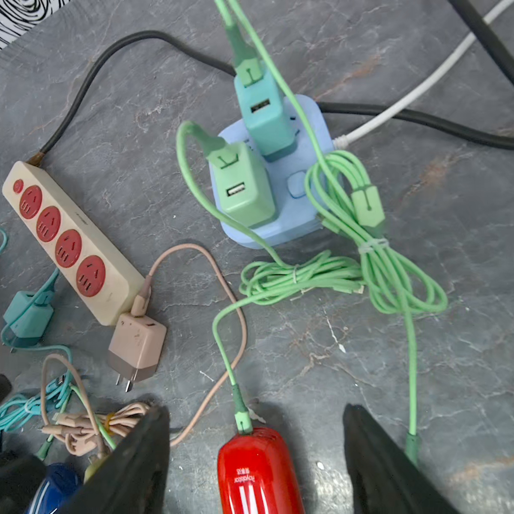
[request] The arm must reach the beige power strip at (98, 270), starting from the light blue power strip at (295, 222); which direction across the image is that, left or right?
[reply] Left.
[request] Between the light blue power strip at (295, 222) and the beige power strip at (98, 270), which would max() with key set to pixel x return, the light blue power strip at (295, 222) or the beige power strip at (98, 270)?
[reply] The light blue power strip.
